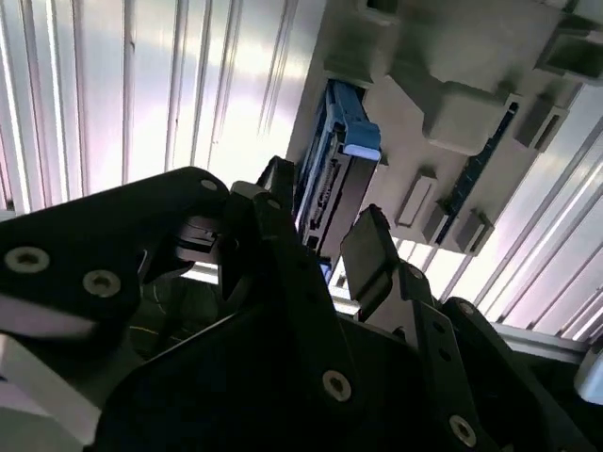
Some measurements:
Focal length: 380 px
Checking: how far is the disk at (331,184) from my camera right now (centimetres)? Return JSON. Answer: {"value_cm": 18.7}
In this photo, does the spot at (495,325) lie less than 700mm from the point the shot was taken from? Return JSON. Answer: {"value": true}
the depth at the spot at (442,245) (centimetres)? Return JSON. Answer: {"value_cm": 38.0}
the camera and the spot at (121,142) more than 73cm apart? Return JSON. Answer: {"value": false}
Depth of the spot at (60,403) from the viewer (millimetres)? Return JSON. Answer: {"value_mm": 58}
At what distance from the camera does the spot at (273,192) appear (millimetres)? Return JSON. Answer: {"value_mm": 120}
